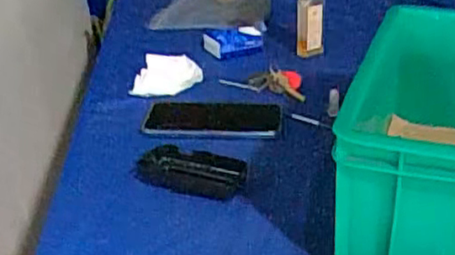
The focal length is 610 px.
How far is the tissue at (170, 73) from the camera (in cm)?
79.9
